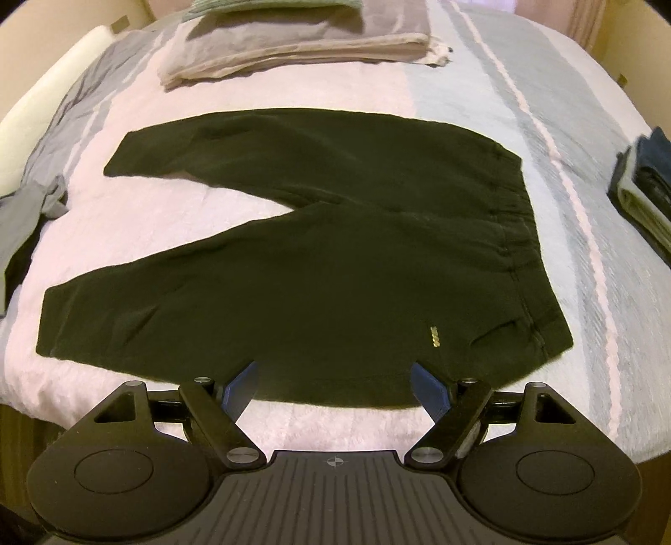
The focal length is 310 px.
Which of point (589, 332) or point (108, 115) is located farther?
point (108, 115)

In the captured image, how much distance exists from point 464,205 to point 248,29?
67.9cm

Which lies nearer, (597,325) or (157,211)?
(597,325)

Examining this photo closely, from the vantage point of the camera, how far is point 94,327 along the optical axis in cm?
42.5

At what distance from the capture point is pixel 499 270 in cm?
38.1

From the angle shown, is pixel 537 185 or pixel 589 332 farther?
pixel 537 185

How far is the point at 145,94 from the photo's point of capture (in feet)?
2.312

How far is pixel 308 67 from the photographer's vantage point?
64.5 centimetres

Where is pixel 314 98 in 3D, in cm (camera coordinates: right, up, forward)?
(-2.7, 41.4, 58.9)

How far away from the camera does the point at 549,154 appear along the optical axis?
483 millimetres

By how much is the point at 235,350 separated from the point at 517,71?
97.0cm

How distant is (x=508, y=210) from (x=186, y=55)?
2.812ft

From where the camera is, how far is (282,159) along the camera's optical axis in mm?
520

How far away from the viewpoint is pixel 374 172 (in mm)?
479

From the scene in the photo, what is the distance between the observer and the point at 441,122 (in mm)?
495

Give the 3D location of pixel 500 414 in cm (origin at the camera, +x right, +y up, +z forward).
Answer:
(5.2, -3.6, 8.0)

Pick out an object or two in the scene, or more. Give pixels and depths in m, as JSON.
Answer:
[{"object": "small gold label", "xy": [435, 336], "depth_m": 0.368}]

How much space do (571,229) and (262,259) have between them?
51.2 cm
